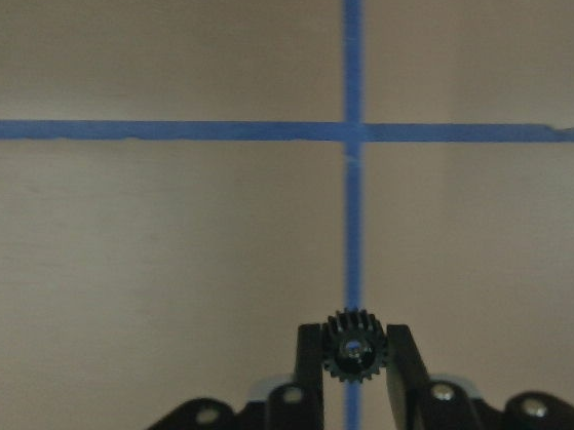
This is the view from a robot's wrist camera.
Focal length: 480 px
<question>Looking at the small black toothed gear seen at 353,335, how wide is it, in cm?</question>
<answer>1.9 centimetres</answer>
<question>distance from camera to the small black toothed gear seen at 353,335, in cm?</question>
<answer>14.5 centimetres from the camera.</answer>
